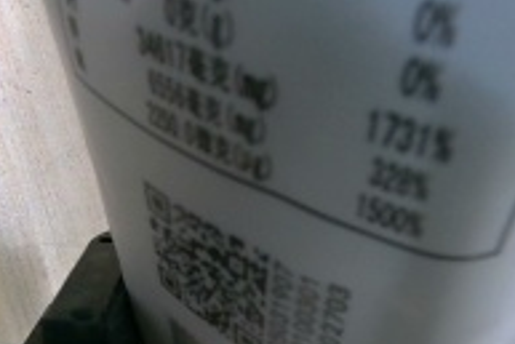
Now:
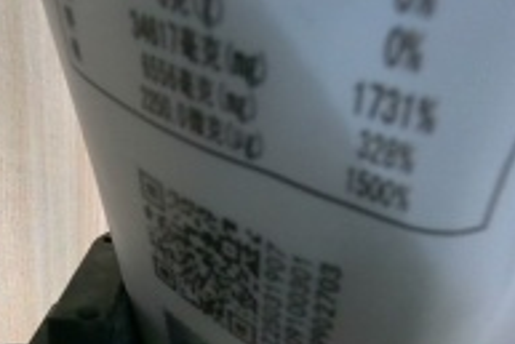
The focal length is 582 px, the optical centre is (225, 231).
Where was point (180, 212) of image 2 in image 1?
on the gripper
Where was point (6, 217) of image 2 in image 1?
hidden
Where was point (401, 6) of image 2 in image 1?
moved
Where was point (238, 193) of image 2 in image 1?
moved
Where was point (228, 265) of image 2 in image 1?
on the gripper
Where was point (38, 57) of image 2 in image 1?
hidden
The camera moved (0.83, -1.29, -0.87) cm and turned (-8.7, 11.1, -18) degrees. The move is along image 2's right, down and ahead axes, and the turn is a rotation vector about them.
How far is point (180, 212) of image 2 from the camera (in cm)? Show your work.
In image 1: it moves with the camera, so can't triangulate
Depth ≈ 6.5 cm
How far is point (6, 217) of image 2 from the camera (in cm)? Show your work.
In image 1: hidden, so can't triangulate
Depth ≈ 19.4 cm
